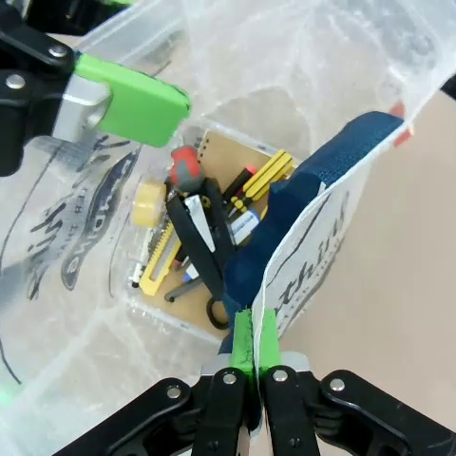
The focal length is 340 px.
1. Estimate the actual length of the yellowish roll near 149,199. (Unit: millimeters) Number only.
44
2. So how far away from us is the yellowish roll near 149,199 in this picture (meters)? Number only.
0.317
